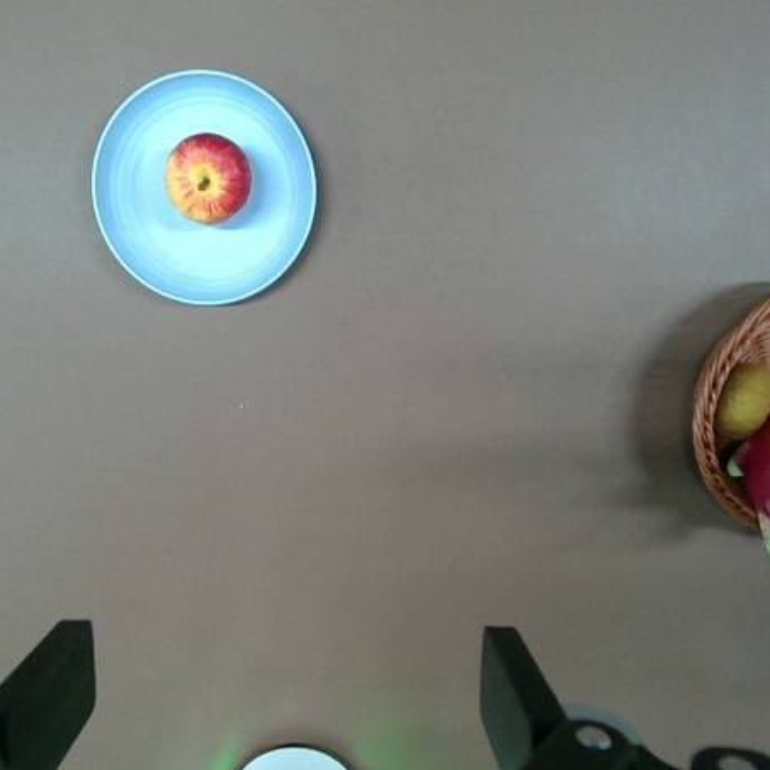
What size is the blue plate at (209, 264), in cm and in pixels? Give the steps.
True span: about 19.8 cm
Edge pixels: (203, 70), (203, 303)
Apparent span = 303 - 70 = 233 px
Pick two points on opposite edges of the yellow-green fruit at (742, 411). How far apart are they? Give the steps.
True span: about 7.0 cm
Edge pixels: (733, 439), (758, 364)
Apparent span = sqrt((758 - 733)^2 + (439 - 364)^2) = 79 px
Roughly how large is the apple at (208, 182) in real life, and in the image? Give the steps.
True span: about 7.1 cm
Edge pixels: (208, 133), (208, 223)
Apparent span = 223 - 133 = 90 px
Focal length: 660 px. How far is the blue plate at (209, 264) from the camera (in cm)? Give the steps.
Distance = focal length * true span / apparent span = 660 * 19.8 / 233 = 56.1 cm
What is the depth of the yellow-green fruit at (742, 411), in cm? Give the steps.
Distance = focal length * true span / apparent span = 660 * 7.0 / 79 = 58.5 cm
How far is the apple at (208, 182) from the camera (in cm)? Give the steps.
Distance = focal length * true span / apparent span = 660 * 7.1 / 90 = 52.1 cm
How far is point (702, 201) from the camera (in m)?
0.602
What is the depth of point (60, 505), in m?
0.665
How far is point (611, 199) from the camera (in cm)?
60.2
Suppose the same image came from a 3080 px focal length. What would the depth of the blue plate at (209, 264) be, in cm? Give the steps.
Distance = focal length * true span / apparent span = 3080 * 19.8 / 233 = 261.7 cm
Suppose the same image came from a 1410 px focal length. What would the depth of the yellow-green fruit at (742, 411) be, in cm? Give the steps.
Distance = focal length * true span / apparent span = 1410 * 7.0 / 79 = 124.9 cm
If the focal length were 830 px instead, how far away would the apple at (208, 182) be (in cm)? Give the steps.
Distance = focal length * true span / apparent span = 830 * 7.1 / 90 = 65.5 cm
